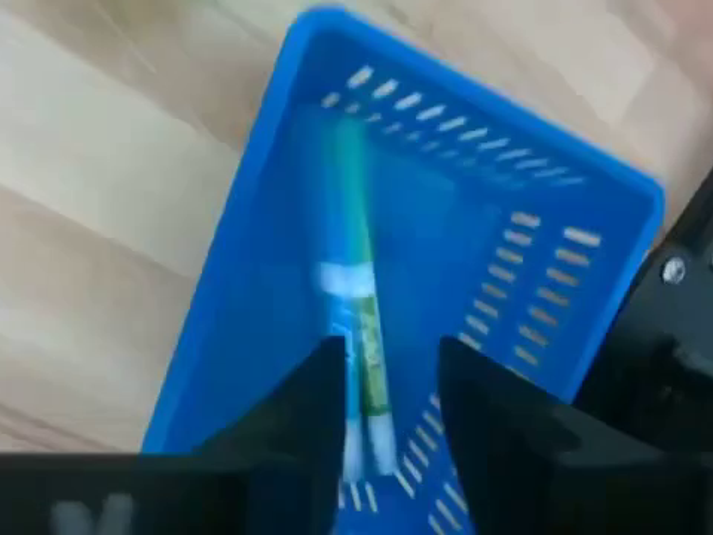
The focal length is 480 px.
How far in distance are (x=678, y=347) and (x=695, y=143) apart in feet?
0.282

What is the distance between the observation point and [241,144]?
6.11 inches

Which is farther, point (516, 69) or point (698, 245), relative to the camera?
point (698, 245)

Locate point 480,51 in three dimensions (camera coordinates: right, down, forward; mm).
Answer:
(43, -76, 169)

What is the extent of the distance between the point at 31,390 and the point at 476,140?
0.164 metres

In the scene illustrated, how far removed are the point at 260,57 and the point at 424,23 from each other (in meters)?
0.056

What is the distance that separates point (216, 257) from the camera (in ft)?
0.349

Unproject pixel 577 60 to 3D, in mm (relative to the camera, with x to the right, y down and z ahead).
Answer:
(82, -77, 180)

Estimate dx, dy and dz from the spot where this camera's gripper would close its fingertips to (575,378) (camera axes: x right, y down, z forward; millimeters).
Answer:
(57, 14, 36)

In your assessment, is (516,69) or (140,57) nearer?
(140,57)

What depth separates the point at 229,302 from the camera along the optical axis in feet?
0.541

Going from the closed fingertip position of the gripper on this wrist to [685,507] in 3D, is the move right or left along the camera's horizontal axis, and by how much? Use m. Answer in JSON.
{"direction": "right", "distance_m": 0.018}

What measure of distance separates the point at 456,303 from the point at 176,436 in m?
0.116

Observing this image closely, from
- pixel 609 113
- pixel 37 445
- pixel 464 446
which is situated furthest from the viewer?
pixel 609 113

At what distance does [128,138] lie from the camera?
5.74 inches

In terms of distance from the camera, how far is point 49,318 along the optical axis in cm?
15.3

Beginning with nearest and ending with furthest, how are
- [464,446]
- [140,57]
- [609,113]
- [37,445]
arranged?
1. [464,446]
2. [140,57]
3. [37,445]
4. [609,113]

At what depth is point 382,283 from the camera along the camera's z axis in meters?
0.180

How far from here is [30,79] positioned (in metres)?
0.135

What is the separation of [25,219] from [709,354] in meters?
0.266

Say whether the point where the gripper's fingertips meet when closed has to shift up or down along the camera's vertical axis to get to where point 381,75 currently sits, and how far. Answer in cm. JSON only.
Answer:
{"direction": "up", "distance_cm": 6.6}

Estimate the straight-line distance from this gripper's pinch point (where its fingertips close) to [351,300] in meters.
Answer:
0.056

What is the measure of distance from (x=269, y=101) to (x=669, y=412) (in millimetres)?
174

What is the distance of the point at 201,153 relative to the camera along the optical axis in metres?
0.153

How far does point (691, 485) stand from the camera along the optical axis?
38mm

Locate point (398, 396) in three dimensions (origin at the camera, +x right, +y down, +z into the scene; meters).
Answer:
(0.017, 0.051, 0.193)
